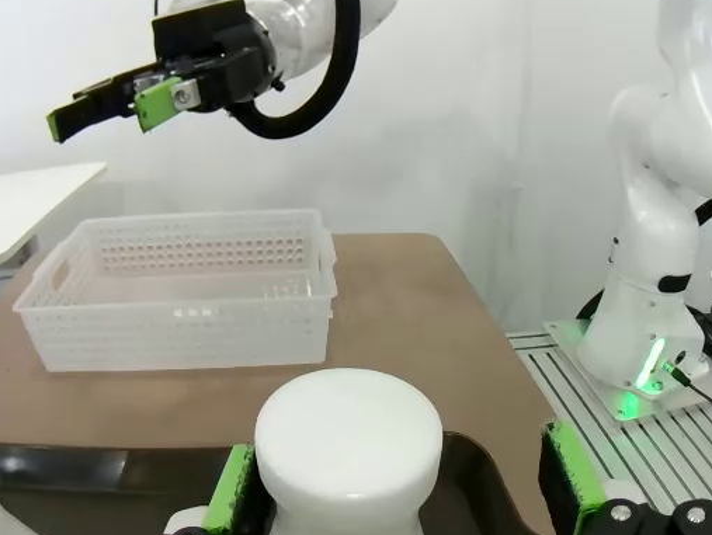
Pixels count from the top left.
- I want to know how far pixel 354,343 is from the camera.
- Maybe 18.5 inches.
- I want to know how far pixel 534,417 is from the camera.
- Maybe 15.1 inches.
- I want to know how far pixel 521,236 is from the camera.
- Maybe 60.0 inches.
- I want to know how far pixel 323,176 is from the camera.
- Maybe 51.3 inches.
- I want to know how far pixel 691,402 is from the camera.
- Maybe 24.6 inches.
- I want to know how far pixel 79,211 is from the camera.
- Maybe 46.8 inches.
